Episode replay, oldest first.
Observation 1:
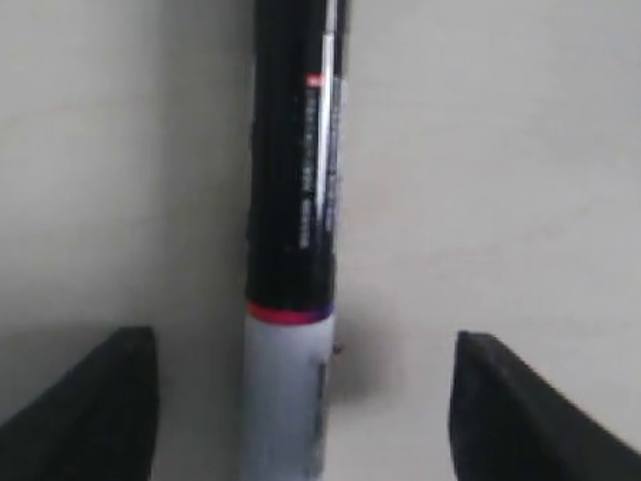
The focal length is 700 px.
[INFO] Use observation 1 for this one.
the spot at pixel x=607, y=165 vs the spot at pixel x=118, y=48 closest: The spot at pixel x=118, y=48
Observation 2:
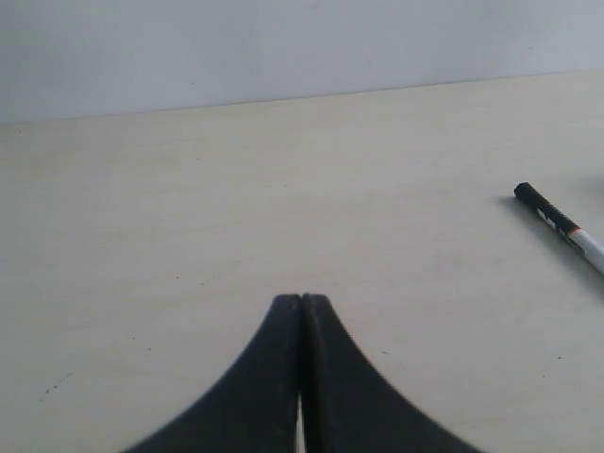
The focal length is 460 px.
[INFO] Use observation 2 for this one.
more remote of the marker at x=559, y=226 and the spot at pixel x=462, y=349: The marker at x=559, y=226
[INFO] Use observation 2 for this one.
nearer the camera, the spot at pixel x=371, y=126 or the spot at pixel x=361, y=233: The spot at pixel x=361, y=233
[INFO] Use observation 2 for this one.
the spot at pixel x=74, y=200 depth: 470 mm
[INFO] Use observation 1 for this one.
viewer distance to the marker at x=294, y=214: 105 mm
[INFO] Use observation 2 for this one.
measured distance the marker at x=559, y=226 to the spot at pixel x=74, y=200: 452 mm
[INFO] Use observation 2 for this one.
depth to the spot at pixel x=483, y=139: 545 mm
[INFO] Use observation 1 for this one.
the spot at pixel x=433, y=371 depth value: 135 mm
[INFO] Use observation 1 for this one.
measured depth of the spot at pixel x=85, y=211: 114 mm
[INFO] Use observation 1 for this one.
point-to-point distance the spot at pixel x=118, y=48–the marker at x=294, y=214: 38 mm
